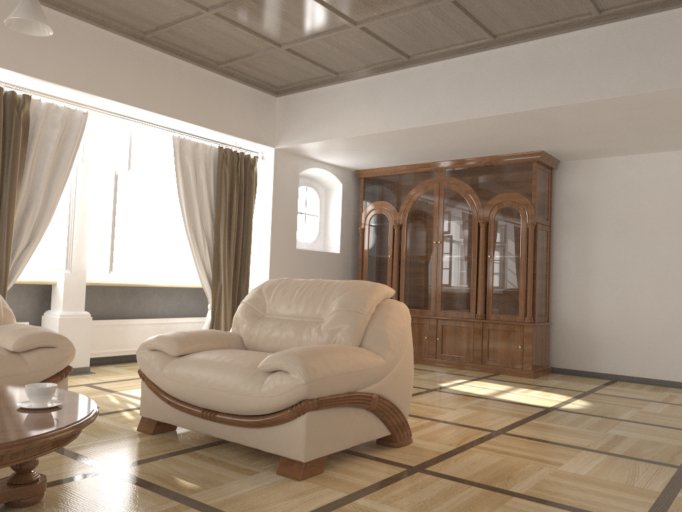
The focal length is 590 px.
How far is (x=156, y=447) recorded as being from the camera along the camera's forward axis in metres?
3.03

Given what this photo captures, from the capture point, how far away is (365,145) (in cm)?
608

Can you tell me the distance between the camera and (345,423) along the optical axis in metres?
2.83

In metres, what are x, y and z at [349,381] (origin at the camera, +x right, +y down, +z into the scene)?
(0.04, 0.60, 2.83)

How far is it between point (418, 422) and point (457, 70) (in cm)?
299

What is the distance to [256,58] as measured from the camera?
17.7 ft

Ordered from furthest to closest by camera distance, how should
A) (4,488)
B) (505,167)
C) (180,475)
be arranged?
(505,167) > (180,475) > (4,488)

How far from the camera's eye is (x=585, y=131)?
5208 millimetres

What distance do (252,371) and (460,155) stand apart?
4220 millimetres

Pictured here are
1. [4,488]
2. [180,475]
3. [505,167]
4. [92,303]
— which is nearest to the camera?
[4,488]

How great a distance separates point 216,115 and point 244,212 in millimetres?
1030

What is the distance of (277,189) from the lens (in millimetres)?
6387

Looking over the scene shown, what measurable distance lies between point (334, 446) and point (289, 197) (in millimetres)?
4110

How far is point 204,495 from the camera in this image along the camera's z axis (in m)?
2.39

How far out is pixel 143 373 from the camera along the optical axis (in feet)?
11.0

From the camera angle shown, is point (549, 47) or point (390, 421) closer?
point (390, 421)

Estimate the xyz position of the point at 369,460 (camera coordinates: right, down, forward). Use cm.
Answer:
(14, 102, 295)

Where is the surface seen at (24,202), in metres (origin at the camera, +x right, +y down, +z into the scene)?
(-2.41, -0.41, 4.49)

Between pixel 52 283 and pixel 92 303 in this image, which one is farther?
pixel 92 303

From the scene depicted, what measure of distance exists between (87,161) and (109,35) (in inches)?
43.8

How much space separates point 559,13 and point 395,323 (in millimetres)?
2696

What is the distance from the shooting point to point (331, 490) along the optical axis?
2503 mm

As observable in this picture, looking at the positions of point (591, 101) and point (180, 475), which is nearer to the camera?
point (180, 475)
